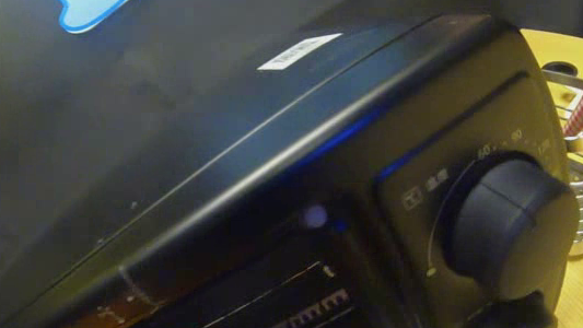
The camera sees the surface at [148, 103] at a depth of 0.379 meters.
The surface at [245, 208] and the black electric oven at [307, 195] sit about 0.012 meters from each other.
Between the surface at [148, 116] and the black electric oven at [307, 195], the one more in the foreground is the black electric oven at [307, 195].
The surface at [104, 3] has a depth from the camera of 0.335 meters.
